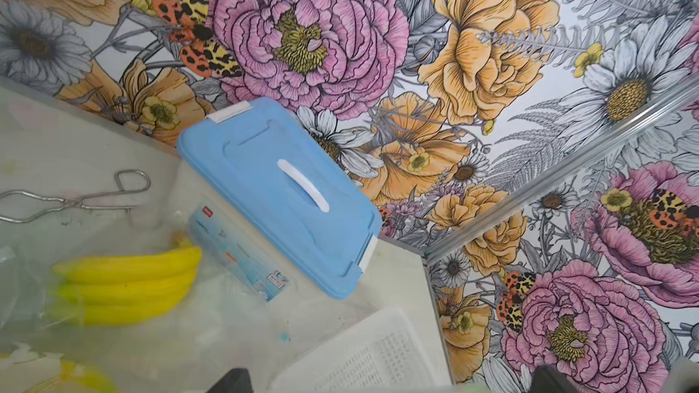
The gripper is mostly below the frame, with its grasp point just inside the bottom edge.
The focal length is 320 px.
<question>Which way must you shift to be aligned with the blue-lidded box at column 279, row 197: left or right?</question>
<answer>Left.</answer>
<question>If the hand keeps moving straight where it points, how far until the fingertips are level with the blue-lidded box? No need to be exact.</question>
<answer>39 cm.</answer>
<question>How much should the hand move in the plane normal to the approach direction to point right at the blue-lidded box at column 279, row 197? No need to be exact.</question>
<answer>Left: 18 cm; down: 12 cm.</answer>
